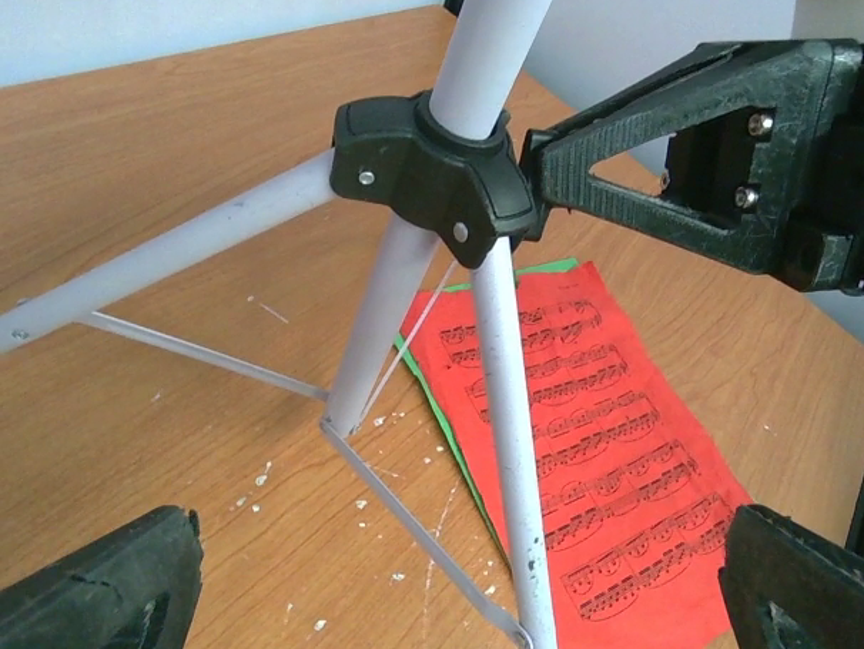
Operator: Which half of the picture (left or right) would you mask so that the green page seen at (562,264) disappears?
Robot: Right.
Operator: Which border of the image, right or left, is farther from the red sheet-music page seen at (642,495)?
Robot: Left.
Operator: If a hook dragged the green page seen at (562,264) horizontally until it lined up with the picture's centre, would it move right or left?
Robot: Left.
